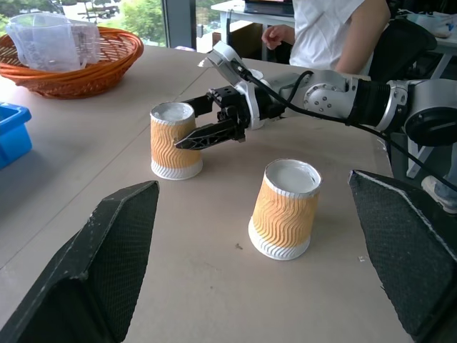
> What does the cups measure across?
0.058 m
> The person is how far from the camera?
0.870 m
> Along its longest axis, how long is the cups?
0.102 m
